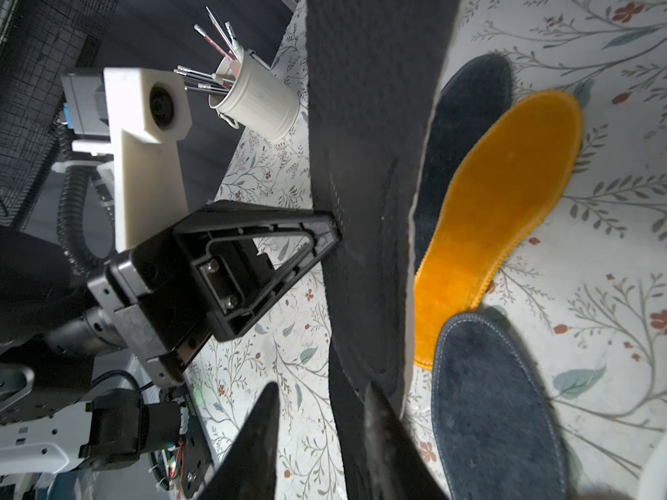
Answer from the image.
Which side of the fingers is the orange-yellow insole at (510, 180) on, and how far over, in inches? right 5.9 inches
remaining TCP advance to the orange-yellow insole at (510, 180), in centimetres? approx. 17.3 centimetres
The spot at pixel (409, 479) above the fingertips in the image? no
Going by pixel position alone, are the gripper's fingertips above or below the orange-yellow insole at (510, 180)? below
